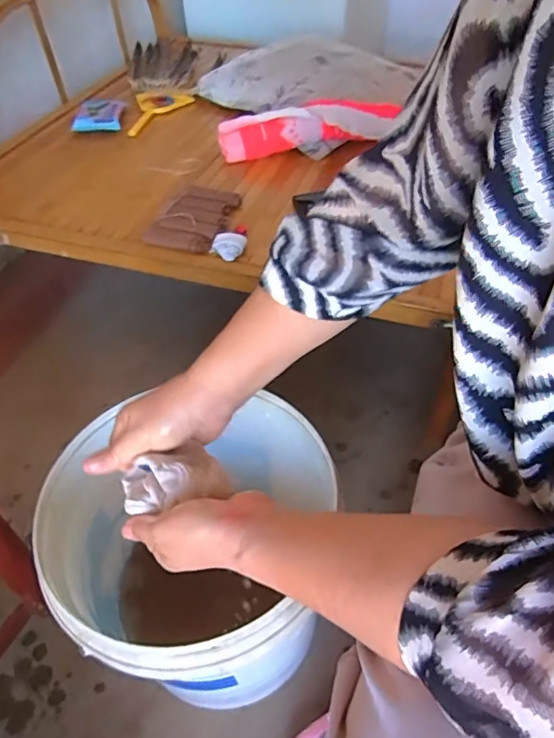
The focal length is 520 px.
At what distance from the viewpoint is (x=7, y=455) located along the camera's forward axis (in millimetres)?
933

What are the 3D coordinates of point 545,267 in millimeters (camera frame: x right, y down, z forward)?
(121, -46, 228)

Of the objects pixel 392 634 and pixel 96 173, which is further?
pixel 96 173

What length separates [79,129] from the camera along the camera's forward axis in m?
1.126

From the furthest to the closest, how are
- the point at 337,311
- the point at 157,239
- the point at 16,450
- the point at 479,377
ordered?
the point at 16,450 → the point at 157,239 → the point at 337,311 → the point at 479,377

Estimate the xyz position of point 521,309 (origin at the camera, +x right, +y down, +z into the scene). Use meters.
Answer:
(0.121, -0.029, 0.249)

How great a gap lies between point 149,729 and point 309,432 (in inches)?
18.13

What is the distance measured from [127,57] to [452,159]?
141.9 centimetres

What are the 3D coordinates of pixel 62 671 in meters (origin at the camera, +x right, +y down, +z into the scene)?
(-0.287, 0.409, 0.712)

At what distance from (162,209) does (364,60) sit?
0.610m

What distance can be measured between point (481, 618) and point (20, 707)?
0.711 meters

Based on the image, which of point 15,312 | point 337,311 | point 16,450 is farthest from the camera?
point 15,312

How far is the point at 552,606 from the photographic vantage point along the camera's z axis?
0.207 metres

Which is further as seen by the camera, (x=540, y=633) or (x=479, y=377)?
(x=479, y=377)

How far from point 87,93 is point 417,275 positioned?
3.887ft

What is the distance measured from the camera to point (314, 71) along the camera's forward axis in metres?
1.108

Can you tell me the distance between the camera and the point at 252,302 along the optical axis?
41.3 centimetres

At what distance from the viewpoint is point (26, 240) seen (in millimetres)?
878

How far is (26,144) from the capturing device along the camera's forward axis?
3.584 feet

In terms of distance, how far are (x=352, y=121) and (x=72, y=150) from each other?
1.840 feet

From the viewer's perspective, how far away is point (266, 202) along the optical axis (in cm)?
92.0

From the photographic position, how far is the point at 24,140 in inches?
43.38
